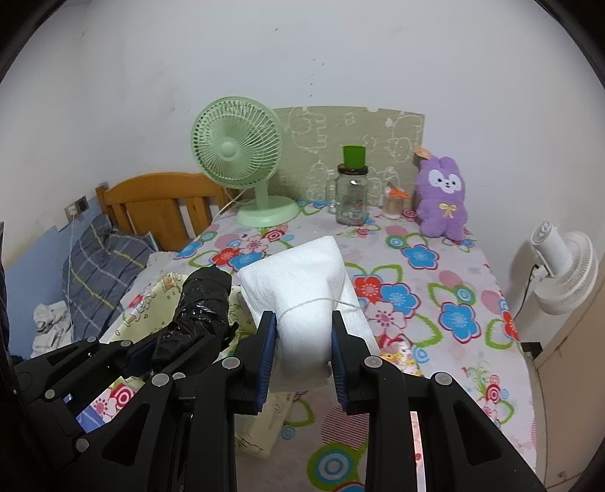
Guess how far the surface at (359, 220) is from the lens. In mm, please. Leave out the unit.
534
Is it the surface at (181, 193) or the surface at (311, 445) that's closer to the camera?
surface at (311, 445)
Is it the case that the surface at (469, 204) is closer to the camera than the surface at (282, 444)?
No.
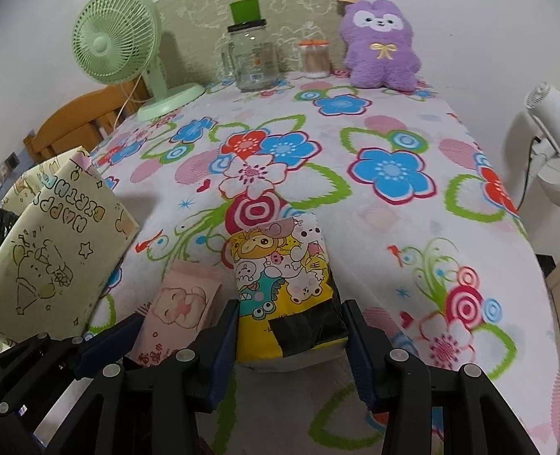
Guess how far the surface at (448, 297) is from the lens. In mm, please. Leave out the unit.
126
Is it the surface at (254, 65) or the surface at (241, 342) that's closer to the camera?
surface at (241, 342)
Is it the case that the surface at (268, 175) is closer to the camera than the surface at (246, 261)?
No.
